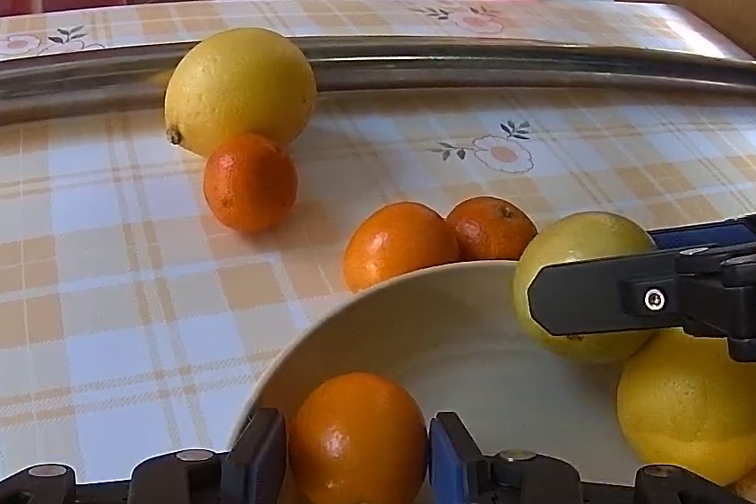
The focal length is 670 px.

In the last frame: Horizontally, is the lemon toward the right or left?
left
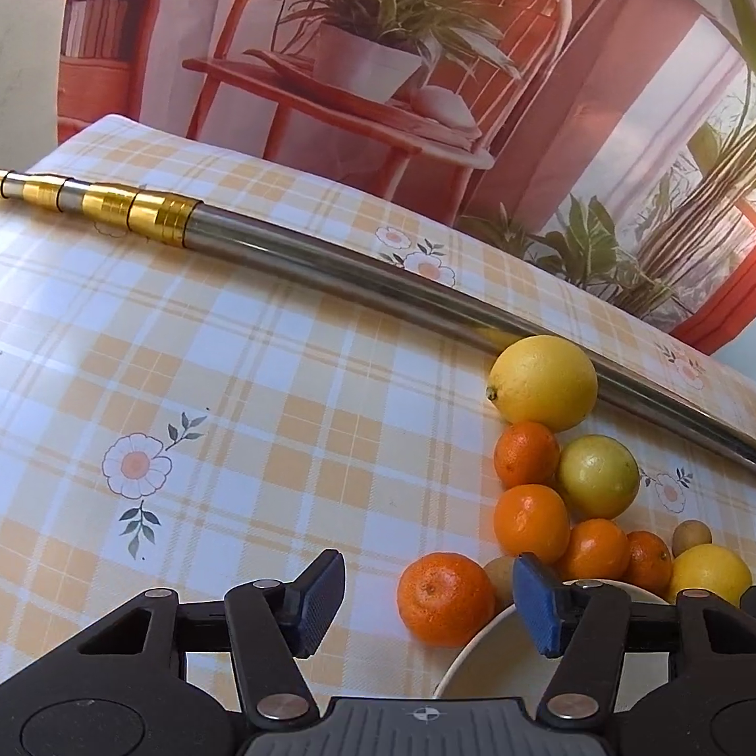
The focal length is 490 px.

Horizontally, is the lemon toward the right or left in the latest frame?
right
